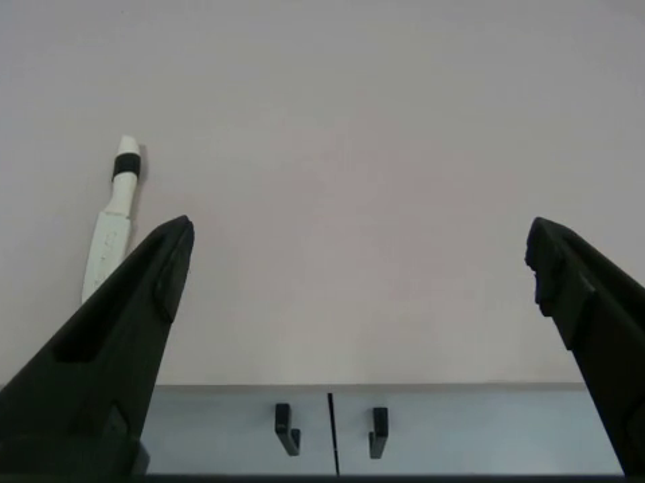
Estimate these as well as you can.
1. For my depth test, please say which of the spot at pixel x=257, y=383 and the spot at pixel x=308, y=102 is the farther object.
spot at pixel x=308, y=102
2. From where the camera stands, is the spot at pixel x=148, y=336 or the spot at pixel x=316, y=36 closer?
spot at pixel x=148, y=336
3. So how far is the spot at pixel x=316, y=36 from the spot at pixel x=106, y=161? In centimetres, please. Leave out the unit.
27.1
